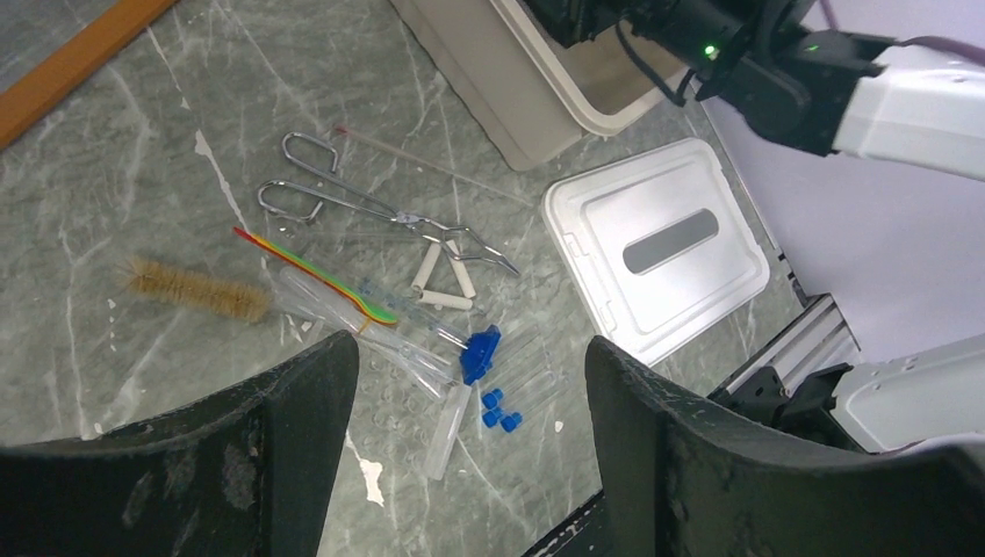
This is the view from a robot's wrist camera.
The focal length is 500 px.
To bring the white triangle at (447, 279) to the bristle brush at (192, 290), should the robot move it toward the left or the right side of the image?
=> Left.
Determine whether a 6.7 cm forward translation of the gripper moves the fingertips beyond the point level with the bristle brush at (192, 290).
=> No.
